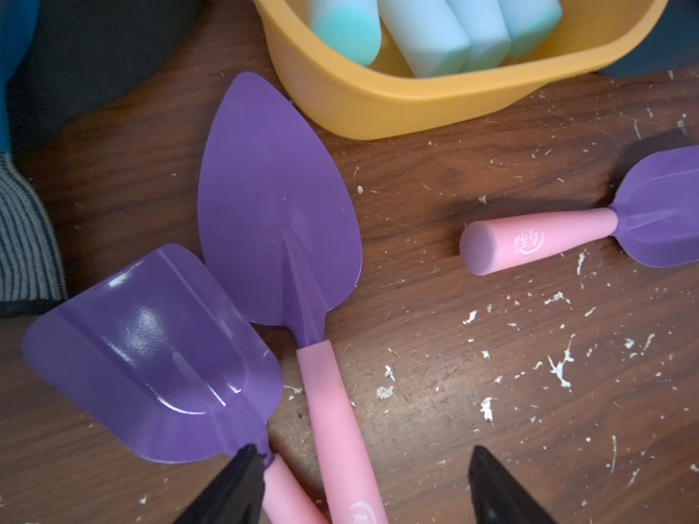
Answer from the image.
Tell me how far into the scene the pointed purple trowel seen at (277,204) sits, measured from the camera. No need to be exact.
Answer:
about 14 cm
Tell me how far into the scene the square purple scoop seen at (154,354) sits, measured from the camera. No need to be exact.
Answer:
about 12 cm
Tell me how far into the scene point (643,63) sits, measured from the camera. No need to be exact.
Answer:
about 18 cm
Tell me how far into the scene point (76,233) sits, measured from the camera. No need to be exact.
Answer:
about 13 cm
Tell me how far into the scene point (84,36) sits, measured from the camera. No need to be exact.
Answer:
about 12 cm
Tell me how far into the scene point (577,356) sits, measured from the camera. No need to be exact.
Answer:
about 19 cm
